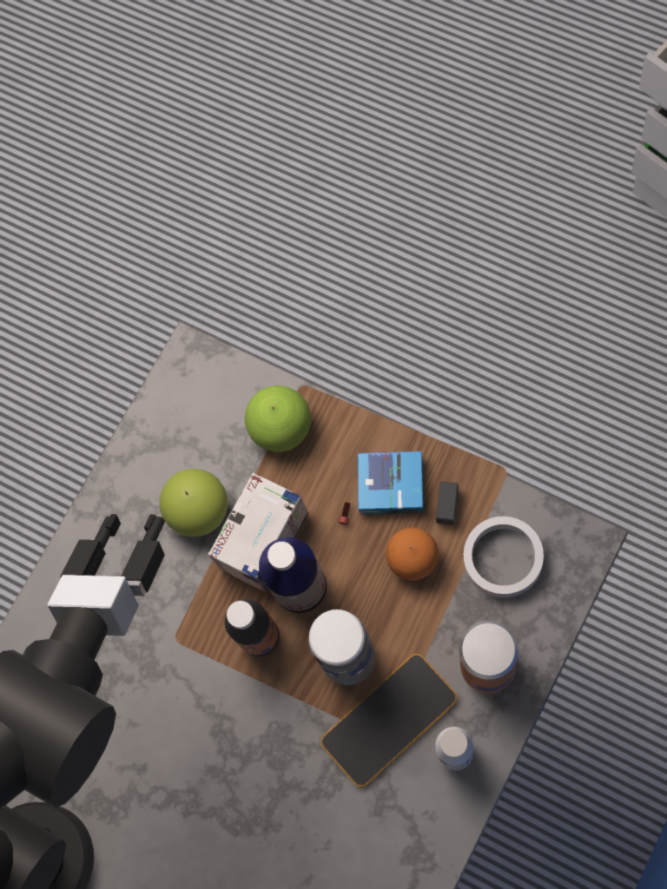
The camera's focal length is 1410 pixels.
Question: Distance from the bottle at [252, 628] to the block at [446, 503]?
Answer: It comes to 29cm.

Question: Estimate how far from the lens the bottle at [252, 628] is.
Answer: Roughly 160cm from the viewpoint.

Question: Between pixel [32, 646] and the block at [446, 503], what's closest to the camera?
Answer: Pixel [32, 646].

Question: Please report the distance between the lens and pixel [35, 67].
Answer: It's 303cm away.

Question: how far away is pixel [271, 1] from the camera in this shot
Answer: Maybe 302cm.

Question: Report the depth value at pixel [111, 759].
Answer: About 169cm.

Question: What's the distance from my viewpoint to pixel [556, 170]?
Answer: I'd say 283cm.

